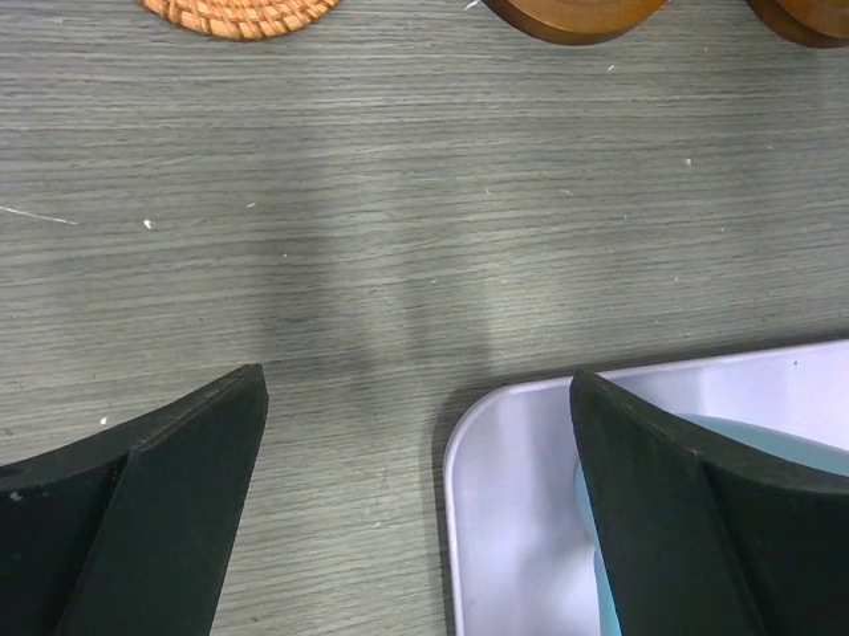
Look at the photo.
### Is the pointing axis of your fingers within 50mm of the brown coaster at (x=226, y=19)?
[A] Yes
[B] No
B

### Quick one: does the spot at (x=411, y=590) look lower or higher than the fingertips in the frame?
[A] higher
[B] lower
B

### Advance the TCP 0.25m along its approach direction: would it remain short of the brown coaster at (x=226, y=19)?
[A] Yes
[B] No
B

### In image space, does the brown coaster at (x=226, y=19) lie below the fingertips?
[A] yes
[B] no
B

